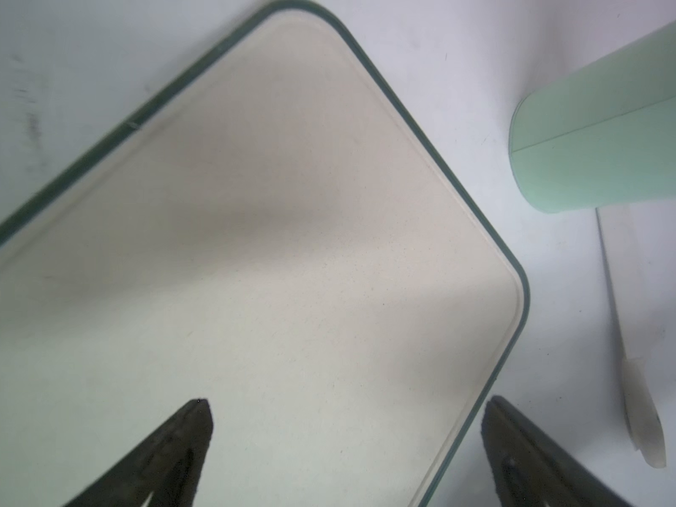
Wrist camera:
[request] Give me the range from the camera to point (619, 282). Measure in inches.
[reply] The camera is 11 in from point (619, 282).
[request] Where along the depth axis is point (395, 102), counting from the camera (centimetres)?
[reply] Point (395, 102) sits about 19 cm away.
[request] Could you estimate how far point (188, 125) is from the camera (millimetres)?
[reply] Approximately 148 mm.
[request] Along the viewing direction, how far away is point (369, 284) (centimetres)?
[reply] Roughly 18 cm from the viewpoint.
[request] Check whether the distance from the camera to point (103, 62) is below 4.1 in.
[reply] No.
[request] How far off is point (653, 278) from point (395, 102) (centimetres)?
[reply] Straight line: 36 cm.
